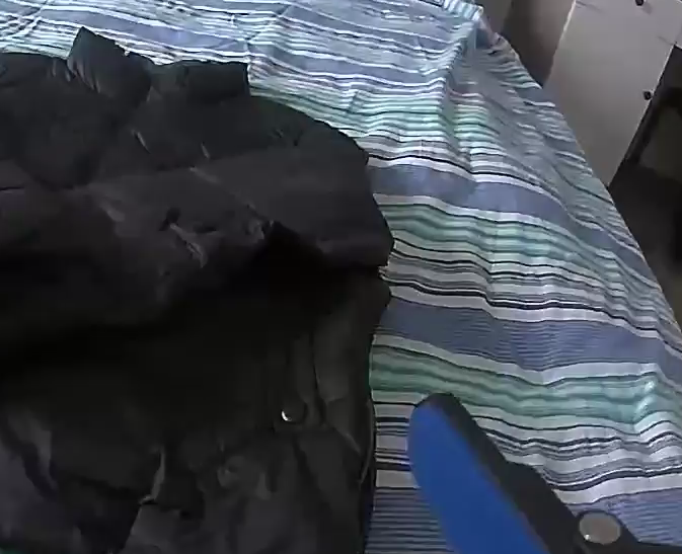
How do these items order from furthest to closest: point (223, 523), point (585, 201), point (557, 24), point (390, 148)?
point (557, 24) > point (585, 201) > point (390, 148) > point (223, 523)

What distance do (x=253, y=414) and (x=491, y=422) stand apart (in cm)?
20.2

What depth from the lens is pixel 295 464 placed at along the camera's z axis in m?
0.33

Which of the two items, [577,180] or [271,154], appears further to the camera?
[577,180]

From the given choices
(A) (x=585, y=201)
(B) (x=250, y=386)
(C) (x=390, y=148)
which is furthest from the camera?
(A) (x=585, y=201)

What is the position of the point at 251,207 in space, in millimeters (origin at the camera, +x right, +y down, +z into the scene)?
(-68, -54, 473)

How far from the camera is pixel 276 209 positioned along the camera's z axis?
486 mm

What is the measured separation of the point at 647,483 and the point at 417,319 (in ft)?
0.82

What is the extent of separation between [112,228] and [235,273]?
0.09 m

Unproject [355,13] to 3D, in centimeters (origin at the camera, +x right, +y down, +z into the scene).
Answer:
(4.7, -50.2, 113.7)

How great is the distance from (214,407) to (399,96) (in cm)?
61.7

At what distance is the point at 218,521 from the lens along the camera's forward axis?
0.978 feet

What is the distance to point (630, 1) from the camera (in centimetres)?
159.6

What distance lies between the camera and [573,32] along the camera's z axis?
66.19 inches

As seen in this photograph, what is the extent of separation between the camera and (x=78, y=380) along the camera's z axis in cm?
32.4

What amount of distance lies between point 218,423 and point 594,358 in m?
0.38

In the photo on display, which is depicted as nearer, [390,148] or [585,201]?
[390,148]

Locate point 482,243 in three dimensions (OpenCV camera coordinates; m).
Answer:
(0.149, -0.032, 0.639)

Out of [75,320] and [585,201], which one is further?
[585,201]

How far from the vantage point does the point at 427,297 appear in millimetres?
558

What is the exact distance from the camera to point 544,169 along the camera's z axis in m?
0.84

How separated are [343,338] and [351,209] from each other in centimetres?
14.9

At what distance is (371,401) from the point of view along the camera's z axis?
14.82 inches
